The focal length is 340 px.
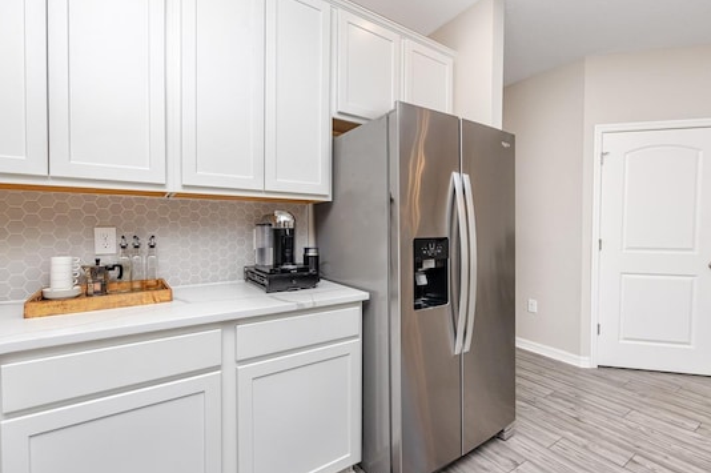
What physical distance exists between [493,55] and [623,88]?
1.66 metres

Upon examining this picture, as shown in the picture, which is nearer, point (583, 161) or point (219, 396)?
point (219, 396)

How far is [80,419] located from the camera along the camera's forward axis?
1040 mm

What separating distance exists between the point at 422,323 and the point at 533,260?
7.80 ft

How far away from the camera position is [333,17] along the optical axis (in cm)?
182

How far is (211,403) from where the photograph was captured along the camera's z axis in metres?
1.26

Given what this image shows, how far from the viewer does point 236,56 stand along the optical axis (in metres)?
1.54

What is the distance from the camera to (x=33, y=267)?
145cm

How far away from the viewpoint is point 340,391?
1573 mm

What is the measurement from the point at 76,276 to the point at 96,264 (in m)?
0.10

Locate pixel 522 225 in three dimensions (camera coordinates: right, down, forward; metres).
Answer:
(1.72, -0.11, 3.54)

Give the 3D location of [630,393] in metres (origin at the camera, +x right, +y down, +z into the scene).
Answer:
(2.05, 1.17, 2.59)

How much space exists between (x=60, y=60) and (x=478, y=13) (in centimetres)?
229

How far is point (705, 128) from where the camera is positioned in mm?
2788

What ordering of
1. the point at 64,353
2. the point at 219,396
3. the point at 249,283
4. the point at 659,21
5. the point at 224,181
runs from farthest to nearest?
the point at 659,21 → the point at 249,283 → the point at 224,181 → the point at 219,396 → the point at 64,353

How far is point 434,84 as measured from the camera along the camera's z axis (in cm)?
224

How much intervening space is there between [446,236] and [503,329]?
2.38 feet

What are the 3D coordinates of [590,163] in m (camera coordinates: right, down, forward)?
(2.07, -0.65, 3.04)

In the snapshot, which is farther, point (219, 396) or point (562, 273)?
point (562, 273)

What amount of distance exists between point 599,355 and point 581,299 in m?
0.51

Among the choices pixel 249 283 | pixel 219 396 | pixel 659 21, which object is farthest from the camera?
pixel 659 21

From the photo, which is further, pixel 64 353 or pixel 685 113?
pixel 685 113

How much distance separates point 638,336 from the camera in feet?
9.78
